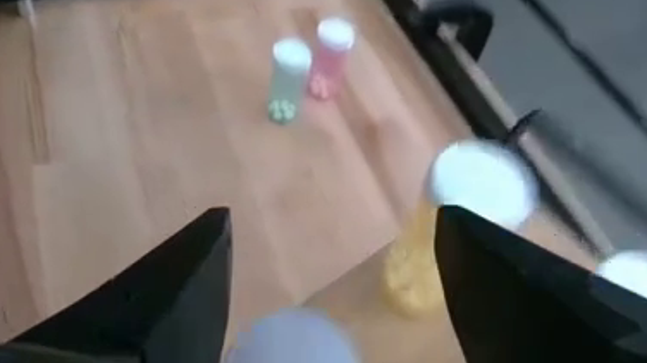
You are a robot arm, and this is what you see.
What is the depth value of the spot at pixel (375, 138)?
approx. 426mm
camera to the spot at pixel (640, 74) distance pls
approx. 2071mm
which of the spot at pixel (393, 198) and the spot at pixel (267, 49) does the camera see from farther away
the spot at pixel (267, 49)
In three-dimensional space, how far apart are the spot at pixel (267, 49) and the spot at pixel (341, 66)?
approx. 76mm
